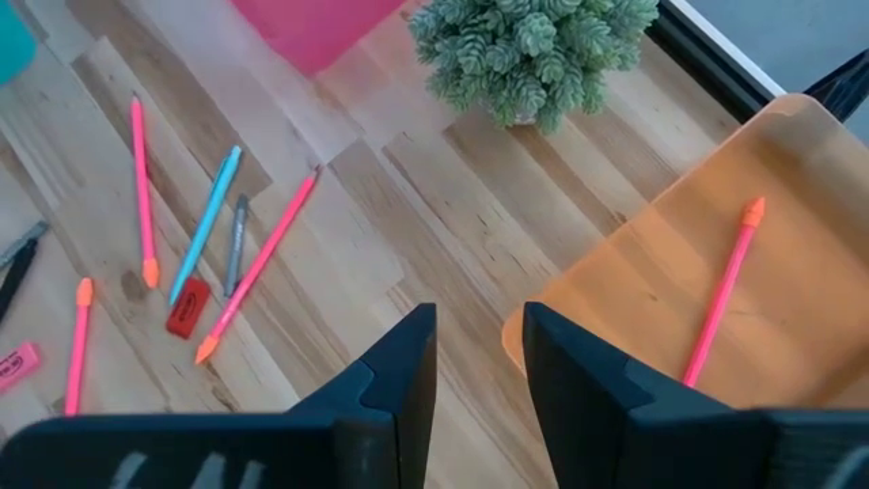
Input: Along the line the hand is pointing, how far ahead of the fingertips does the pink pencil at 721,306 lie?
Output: Approx. 19.0 cm.
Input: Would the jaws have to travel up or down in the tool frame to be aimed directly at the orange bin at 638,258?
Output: Down.
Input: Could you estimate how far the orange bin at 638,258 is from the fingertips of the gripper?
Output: Approx. 27.0 cm.
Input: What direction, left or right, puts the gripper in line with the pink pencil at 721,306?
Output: Right.
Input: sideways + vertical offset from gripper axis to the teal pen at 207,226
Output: 21.4 cm left; 6.2 cm down.
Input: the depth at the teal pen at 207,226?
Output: Approx. 37.6 cm.
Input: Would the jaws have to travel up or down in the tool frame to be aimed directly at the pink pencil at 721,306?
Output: Down.
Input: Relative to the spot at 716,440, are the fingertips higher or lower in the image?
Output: Higher.
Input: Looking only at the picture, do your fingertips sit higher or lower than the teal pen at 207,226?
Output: Lower.
